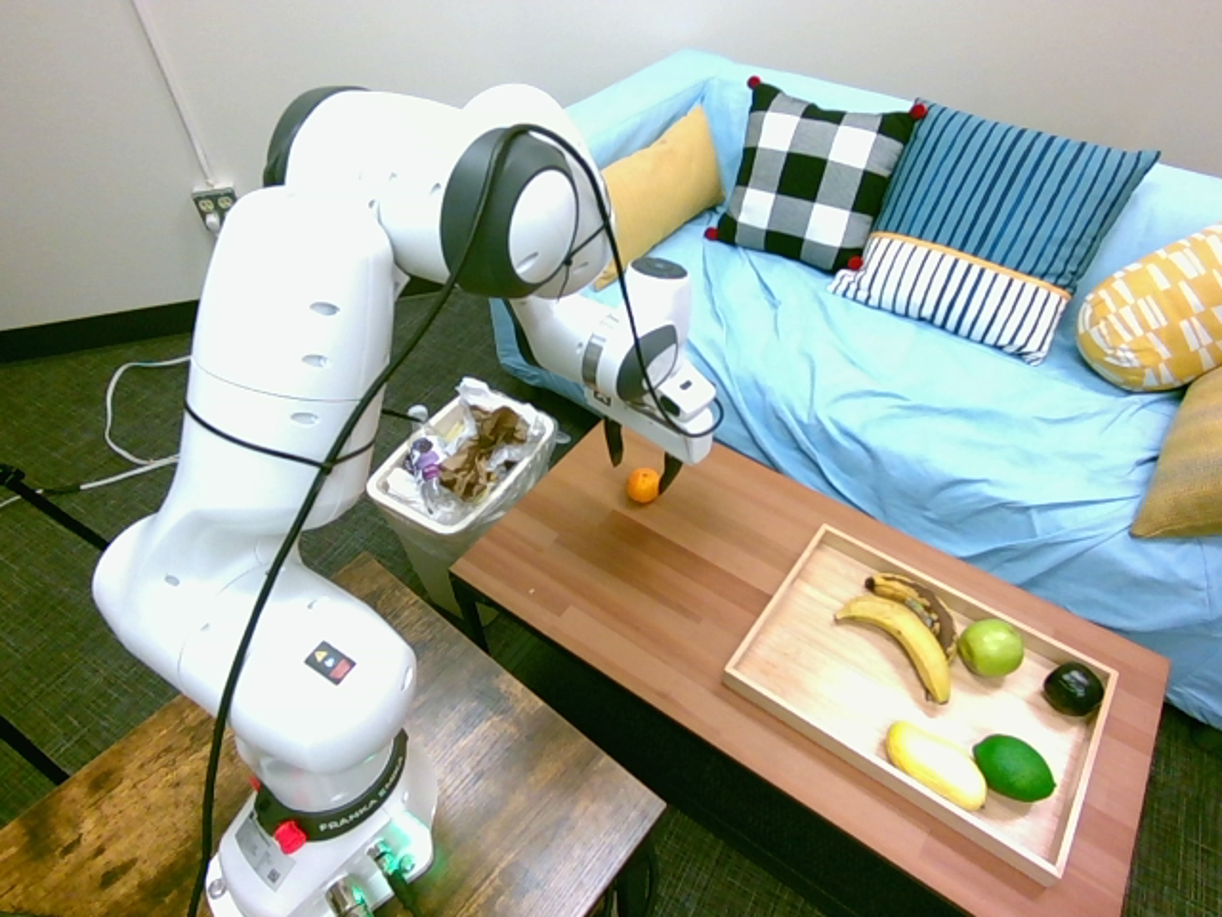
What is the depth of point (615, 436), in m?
1.117
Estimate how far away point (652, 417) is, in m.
1.029
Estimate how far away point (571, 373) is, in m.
0.888
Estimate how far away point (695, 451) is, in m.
1.002
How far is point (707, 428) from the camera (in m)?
0.999
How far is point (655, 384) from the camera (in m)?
0.886
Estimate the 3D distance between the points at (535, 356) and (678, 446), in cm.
23.9
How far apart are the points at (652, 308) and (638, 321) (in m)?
0.024
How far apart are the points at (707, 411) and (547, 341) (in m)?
0.240
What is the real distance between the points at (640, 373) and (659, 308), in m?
0.083
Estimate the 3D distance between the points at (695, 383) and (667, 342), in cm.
12.7
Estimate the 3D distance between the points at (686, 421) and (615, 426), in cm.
15.6
